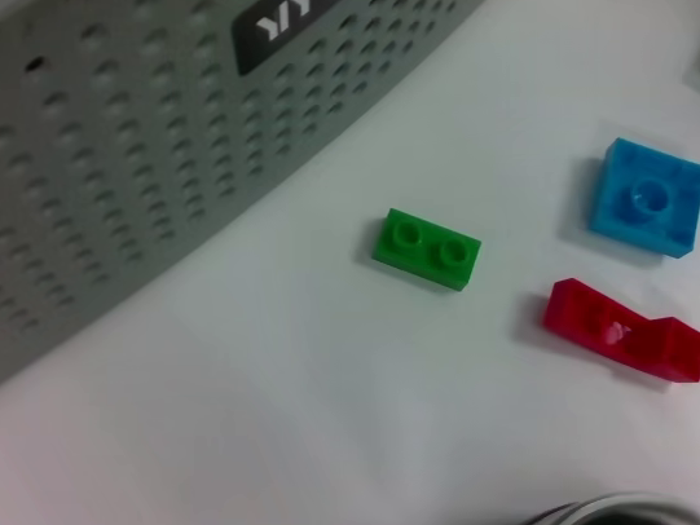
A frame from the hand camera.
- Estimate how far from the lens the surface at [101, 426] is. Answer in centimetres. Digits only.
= 23.2
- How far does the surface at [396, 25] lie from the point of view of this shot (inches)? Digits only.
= 8.6
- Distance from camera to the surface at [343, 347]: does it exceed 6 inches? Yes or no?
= yes
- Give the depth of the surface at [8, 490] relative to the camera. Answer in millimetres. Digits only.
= 223
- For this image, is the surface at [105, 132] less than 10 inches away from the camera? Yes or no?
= yes
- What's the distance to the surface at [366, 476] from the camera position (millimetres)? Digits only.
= 236
